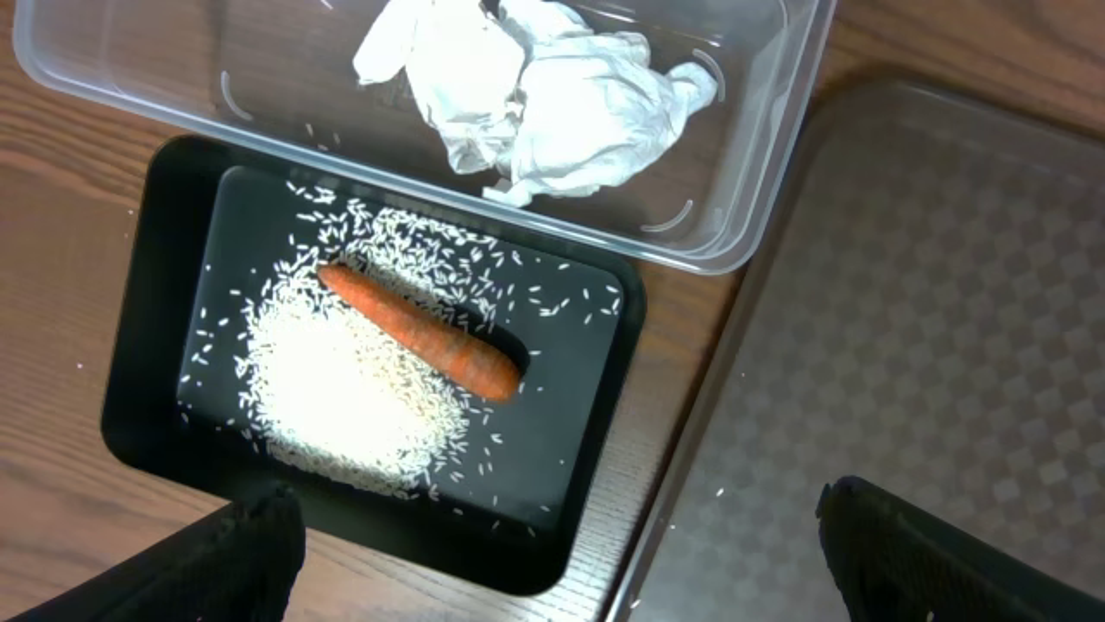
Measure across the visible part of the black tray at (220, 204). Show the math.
Physical span ≈ 27.9 cm
Opposite edges: (125, 298), (604, 435)
Span in pixels = sqrt((604 - 125)^2 + (435 - 298)^2) = 498 px
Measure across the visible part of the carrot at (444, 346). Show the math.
Physical span ≈ 13.1 cm
Opposite edges: (318, 271), (515, 389)
Span in pixels = sqrt((515 - 318)^2 + (389 - 271)^2) = 230 px
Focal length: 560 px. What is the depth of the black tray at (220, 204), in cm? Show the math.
Depth = focal length * physical span / span in pixels = 560 * 27.9 / 498 = 31.4 cm
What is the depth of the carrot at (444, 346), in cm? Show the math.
Depth = focal length * physical span / span in pixels = 560 * 13.1 / 230 = 31.9 cm
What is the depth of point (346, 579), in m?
0.35
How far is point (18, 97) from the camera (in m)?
0.34
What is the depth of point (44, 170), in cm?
34.5
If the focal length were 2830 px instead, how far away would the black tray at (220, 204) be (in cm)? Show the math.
Depth = focal length * physical span / span in pixels = 2830 * 27.9 / 498 = 158.5 cm
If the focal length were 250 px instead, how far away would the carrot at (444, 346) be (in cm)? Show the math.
Depth = focal length * physical span / span in pixels = 250 * 13.1 / 230 = 14.2 cm
